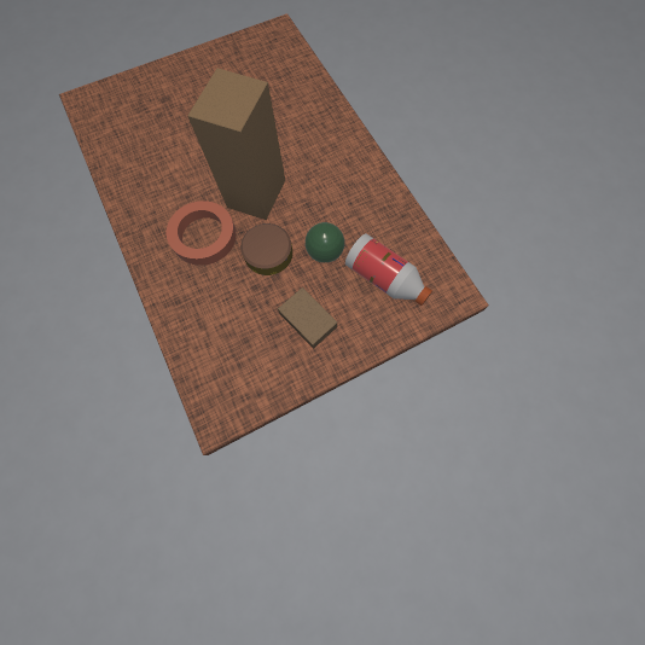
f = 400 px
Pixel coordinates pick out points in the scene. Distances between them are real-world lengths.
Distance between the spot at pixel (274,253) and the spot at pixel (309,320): 13.0 cm
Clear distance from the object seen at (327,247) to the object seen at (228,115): 9.2 cm
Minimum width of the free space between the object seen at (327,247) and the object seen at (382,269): 1.6 cm
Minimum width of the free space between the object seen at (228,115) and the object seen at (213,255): 1.2 cm
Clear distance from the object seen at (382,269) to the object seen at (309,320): 7.9 cm
